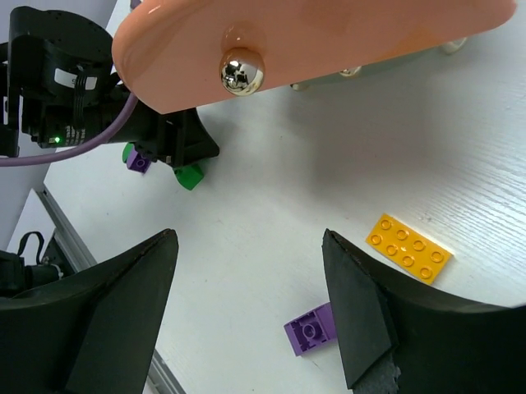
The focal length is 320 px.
If I'm looking into the lens and want the purple lego at (309, 332) moved next to the yellow-orange lego at (400, 244), do I move it to my right or left?
left
Pulling a string tight with the purple lego at (309, 332) as the anchor and the yellow-orange lego at (400, 244) as the far end, which way does it stretch in the image, left or right?
right
